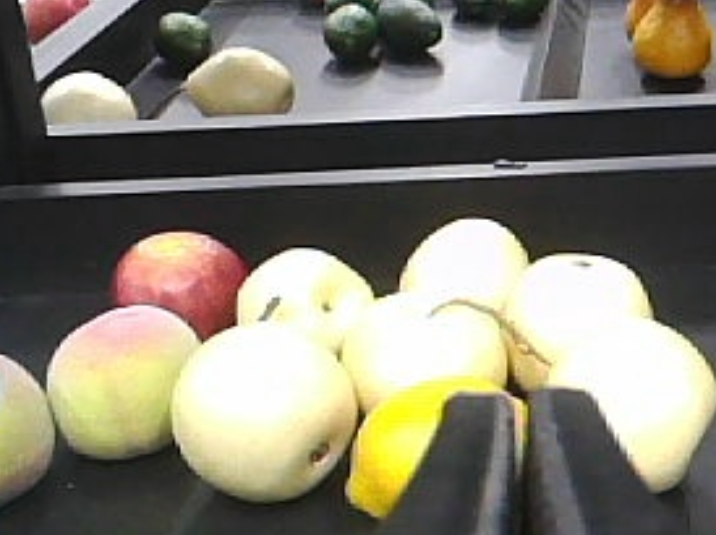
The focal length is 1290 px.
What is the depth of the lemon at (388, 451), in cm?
57.1
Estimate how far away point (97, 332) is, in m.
0.658
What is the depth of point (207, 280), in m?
0.729
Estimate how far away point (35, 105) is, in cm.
91.2
